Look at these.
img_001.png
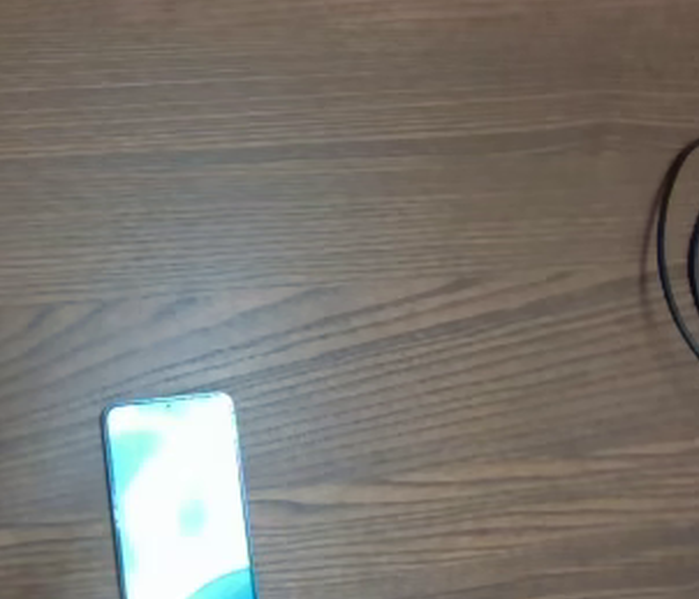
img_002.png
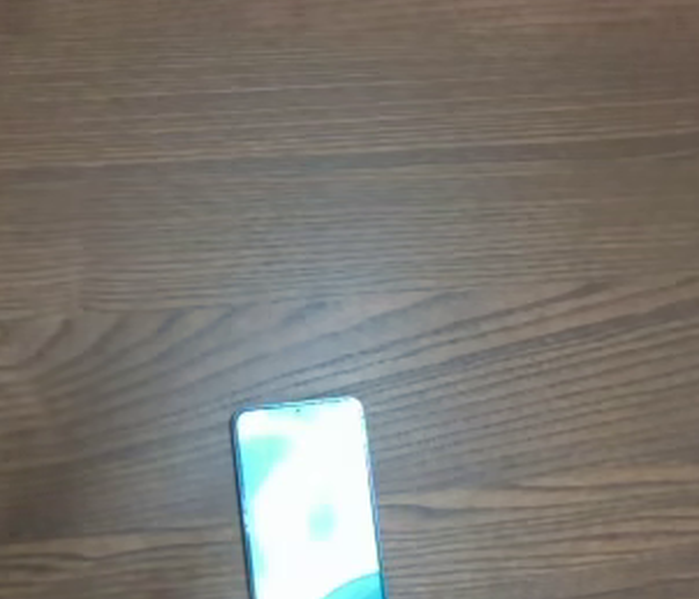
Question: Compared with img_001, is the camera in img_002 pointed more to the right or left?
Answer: Left.

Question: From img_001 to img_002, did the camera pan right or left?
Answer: Left.

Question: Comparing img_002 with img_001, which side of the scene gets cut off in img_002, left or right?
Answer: Right.

